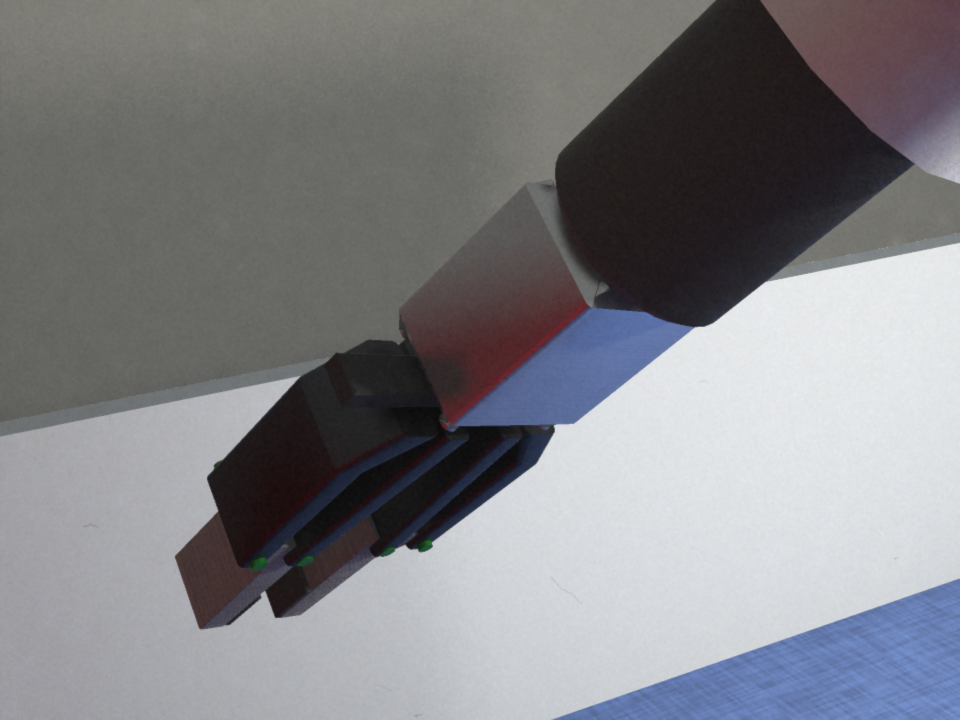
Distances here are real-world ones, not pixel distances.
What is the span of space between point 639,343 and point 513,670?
21.36 inches

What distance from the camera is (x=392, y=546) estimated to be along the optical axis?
1.234ft

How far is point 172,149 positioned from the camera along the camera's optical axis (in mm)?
2352

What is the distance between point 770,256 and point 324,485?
117mm

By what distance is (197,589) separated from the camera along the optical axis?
1.251ft

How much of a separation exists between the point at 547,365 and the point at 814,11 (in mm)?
100

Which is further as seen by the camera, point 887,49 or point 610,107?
point 610,107

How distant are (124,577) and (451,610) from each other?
195 millimetres

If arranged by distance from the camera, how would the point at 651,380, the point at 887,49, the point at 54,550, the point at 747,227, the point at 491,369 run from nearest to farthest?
the point at 887,49 → the point at 747,227 → the point at 491,369 → the point at 54,550 → the point at 651,380

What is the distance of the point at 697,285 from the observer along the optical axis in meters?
0.280

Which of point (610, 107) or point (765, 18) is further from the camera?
point (610, 107)

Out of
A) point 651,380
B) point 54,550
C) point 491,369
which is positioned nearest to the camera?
point 491,369

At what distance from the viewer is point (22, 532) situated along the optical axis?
655mm

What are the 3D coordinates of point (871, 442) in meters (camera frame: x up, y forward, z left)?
(-0.055, 0.912, -0.263)

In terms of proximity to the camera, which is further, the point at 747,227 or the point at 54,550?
the point at 54,550

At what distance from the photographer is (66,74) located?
2.260 metres

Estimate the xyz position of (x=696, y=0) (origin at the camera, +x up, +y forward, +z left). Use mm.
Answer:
(687, 2591, -414)

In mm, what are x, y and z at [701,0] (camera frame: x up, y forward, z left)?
(688, 2595, -424)

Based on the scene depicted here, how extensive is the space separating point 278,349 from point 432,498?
2194mm

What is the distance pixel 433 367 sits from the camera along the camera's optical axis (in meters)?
0.314

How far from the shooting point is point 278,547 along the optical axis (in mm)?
343

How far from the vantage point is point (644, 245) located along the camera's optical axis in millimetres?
276
